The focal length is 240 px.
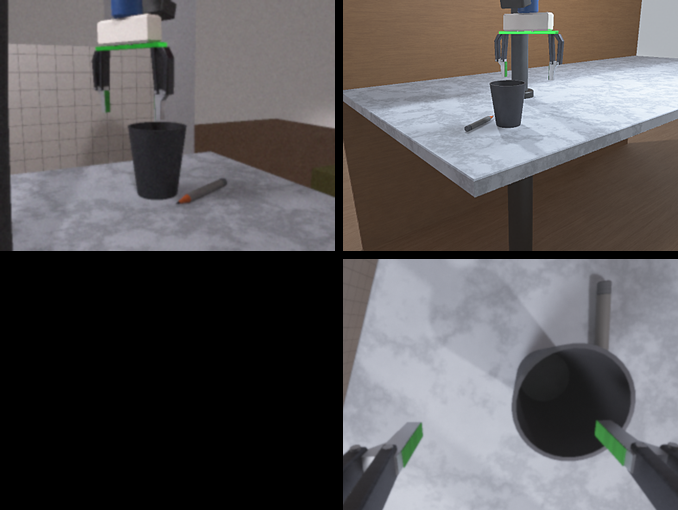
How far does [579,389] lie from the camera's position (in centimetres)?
23.1

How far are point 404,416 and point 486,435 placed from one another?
9.0 cm

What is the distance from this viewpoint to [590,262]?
232 mm

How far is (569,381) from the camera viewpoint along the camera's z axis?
0.25m

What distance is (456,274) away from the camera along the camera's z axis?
22.6 cm

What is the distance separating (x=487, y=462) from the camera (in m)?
0.27

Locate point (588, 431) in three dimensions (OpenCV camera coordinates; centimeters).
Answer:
(5.9, 3.6, 19.1)

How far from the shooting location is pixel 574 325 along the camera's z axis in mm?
245

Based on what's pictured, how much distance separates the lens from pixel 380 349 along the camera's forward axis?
0.24 m

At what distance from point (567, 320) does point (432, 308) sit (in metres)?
0.13

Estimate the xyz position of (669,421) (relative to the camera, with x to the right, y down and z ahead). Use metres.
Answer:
(0.171, 0.040, 0.276)

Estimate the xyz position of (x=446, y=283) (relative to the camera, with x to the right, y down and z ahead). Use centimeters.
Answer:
(-6.0, -9.5, 22.7)

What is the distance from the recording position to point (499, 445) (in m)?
0.27

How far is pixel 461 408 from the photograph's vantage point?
10.08 inches
